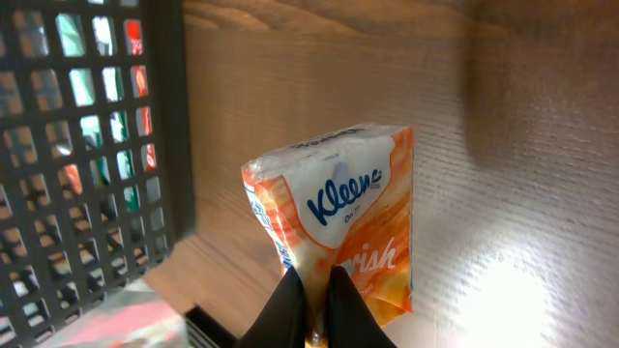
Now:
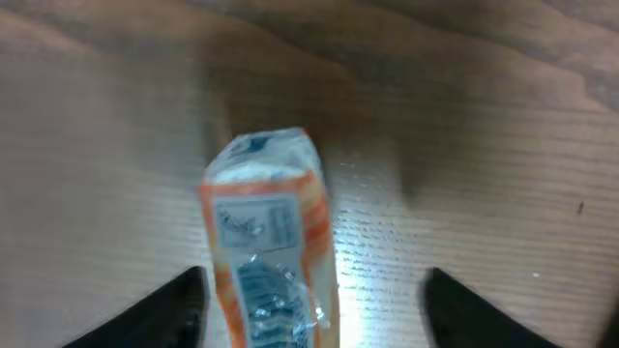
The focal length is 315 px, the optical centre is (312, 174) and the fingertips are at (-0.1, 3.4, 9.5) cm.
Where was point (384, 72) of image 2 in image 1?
[540, 28]
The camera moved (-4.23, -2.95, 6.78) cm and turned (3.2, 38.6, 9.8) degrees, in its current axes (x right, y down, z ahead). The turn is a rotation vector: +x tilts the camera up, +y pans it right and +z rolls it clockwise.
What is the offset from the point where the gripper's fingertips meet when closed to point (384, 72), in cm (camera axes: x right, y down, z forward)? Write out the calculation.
Same point in image 1: (540, 28)
Lens distortion: small
Without the rotation = (540, 28) rotated by (-3.2, -38.6, -9.8) degrees = (276, 59)
Disparity in x = 276 - 384 = -108 px
Pixels from centre = 276 - 312 = -36 px
Depth = (focal length * move right - pixels from centre * move ahead) / disparity = (315 * (-4.23) - (-36) * 6.78) / (-108) = (-1332.45 - (-244.08)) / (-108) = -1088.37 / (-108) = 10.1 cm
Right of the camera = (x - centre x) * depth / focal length = (384 - 312) * 10.1 / 315 = 2.3 cm
Down from the camera = (y - centre y) * depth / focal length = (72 - 174) * 10.1 / 315 = -3.3 cm
From the fingertips = (right, down, depth) - fingertips = (2.3, -3.3, 10.1) - (-0.1, 3.4, 9.5) = (2.4, -6.7, 0.6) cm
Between the fingers? no
